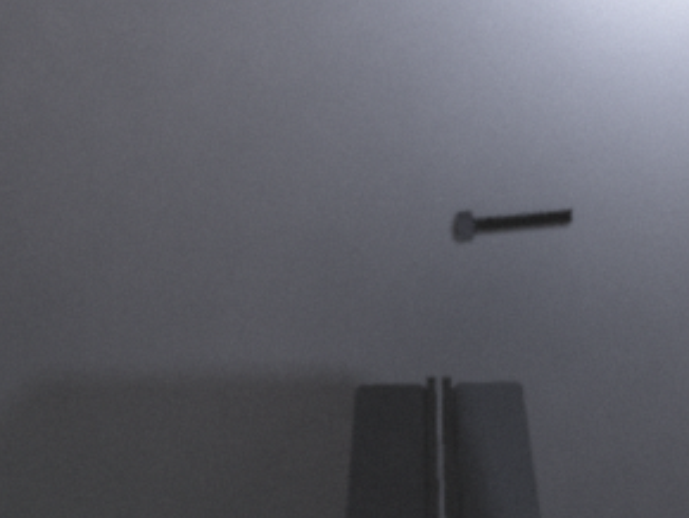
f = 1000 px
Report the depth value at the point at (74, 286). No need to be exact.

8 inches

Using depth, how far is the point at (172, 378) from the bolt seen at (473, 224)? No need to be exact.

3 inches

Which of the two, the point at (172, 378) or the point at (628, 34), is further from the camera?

The point at (172, 378)

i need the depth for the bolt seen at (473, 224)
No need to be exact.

7 inches

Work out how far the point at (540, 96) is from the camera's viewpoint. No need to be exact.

7 inches

